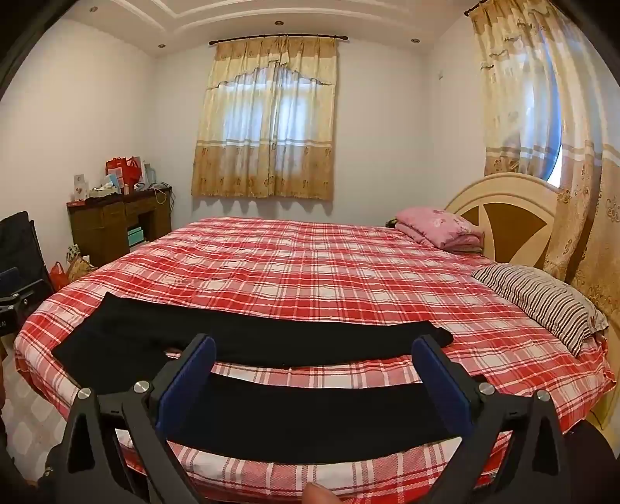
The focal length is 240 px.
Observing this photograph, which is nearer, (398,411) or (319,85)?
(398,411)

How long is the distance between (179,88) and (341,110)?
1.96m

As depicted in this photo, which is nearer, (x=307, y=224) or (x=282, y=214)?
(x=307, y=224)

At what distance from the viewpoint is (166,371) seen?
0.08 metres

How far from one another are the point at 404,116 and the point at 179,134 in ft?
8.29

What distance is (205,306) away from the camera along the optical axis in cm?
54.8

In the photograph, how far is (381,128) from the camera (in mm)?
2120

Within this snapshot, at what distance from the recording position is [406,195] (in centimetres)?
234.5

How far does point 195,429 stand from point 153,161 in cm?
305.2

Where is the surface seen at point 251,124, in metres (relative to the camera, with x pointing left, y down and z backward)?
(0.629, -1.474, -2.096)

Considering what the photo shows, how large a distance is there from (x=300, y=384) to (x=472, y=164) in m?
1.86

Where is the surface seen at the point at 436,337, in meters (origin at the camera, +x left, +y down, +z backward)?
(-0.271, 0.154, -0.449)

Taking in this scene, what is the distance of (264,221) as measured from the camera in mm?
1547

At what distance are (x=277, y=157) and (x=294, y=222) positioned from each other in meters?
1.07

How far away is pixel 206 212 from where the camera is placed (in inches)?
96.76

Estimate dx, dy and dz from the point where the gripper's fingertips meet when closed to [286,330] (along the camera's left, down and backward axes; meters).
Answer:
(0.054, 0.098, -0.362)

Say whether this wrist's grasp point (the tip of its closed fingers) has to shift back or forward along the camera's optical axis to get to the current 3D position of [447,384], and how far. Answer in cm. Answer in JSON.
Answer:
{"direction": "back", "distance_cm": 5.3}

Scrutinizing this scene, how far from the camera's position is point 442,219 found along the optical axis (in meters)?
1.26

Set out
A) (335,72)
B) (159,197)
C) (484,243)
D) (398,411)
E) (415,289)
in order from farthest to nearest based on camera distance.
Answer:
1. (159,197)
2. (335,72)
3. (484,243)
4. (415,289)
5. (398,411)

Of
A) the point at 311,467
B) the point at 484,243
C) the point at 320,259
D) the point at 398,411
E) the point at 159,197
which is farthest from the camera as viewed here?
the point at 159,197

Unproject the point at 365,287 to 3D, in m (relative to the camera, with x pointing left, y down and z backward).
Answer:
(-0.167, 0.065, -0.733)

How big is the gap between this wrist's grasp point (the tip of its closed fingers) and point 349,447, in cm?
23.0

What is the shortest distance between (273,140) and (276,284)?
198.4cm

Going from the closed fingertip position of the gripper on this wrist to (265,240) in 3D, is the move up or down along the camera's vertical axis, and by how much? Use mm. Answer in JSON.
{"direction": "up", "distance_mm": 164}

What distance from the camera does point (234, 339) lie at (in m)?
0.44

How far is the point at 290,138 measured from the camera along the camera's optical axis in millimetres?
2159

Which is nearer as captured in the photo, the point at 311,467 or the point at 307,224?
the point at 311,467
